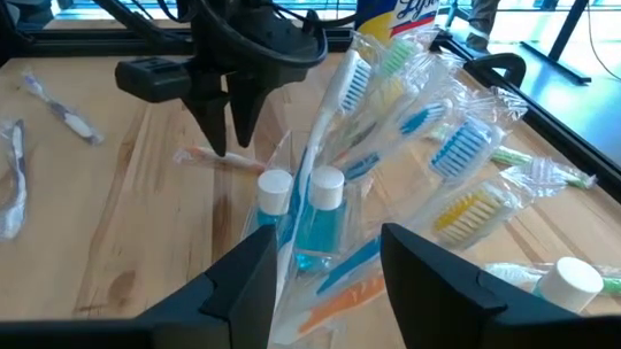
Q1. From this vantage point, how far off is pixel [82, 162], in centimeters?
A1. Approx. 38.3 cm.

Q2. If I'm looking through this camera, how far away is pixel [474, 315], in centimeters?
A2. Approx. 6.1 cm.

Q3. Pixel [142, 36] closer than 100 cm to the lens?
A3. Yep.

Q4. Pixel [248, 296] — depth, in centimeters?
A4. Approx. 6.9 cm.

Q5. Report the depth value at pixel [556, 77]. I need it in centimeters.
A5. Approx. 273.8 cm.

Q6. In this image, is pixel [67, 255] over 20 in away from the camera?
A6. Nope.

